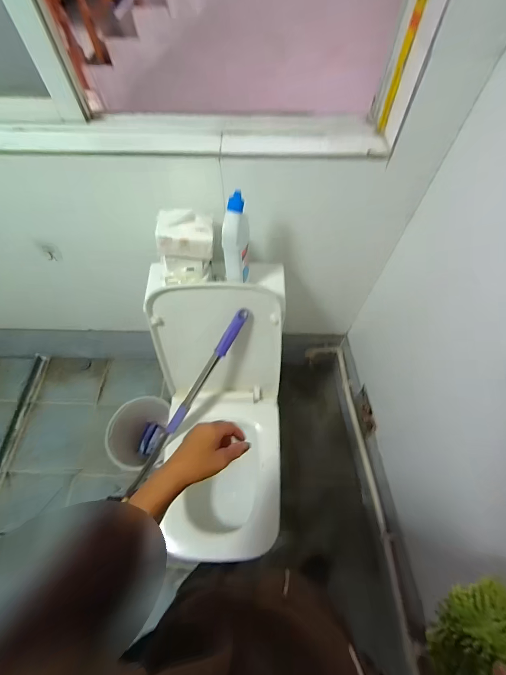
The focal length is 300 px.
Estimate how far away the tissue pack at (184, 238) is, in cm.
64.3
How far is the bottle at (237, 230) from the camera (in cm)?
65.6
